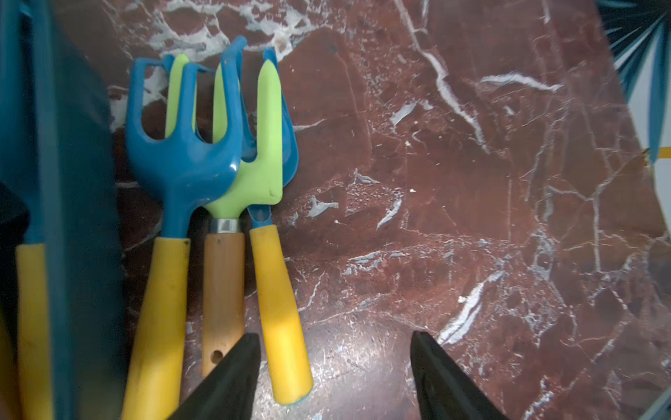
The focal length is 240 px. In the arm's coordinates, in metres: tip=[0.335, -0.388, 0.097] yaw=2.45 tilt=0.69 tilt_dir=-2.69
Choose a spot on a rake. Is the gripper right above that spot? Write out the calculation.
Rake: at (280, 309)
Going straight down, the gripper lands at: (300, 300)
Gap right in the image ≈ -0.016 m
Gap up in the image ≈ 0.001 m
Image right, in the arm's axes = (cos(yaw), sin(yaw)) = (cos(2.45), sin(2.45)) = (-0.770, 0.638)
Image up, in the arm's axes = (-sin(yaw), cos(yaw)) = (-0.638, -0.770)
Move = gap right × image right + gap up × image up = -0.016 × (-0.770, 0.638) + 0.001 × (-0.638, -0.770) = (0.012, -0.011) m
Target = tip + move = (0.335, -0.388) + (0.012, -0.011) = (0.347, -0.399) m
Distance to move = √(0.012² + (-0.011)²) = 0.016 m
Lined up (within 0.02 m)? 0.016 < 0.02, so yes
